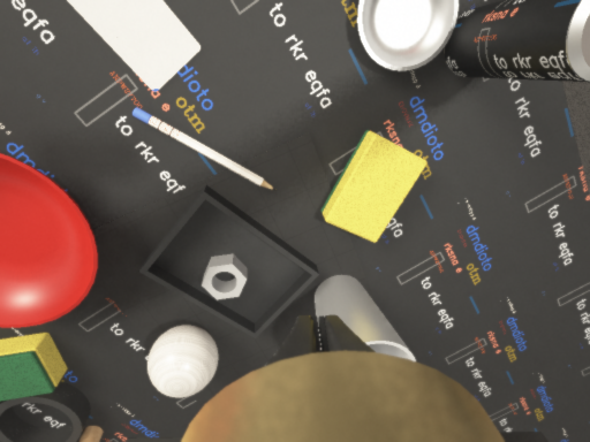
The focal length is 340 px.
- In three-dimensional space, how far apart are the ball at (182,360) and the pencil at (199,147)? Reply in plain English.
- Looks like 19.9 cm.
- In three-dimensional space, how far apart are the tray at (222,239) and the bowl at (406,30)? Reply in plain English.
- Looks like 24.7 cm.
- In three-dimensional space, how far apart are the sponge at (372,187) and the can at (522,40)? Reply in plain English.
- Looks like 14.6 cm.
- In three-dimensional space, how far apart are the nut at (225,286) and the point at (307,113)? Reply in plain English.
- Looks like 18.8 cm.
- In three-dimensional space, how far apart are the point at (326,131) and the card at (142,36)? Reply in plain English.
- Looks like 16.7 cm.
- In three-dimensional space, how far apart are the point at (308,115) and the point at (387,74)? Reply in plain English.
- Looks like 7.7 cm.
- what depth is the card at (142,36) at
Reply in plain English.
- It's roughly 26.6 cm from the lens.
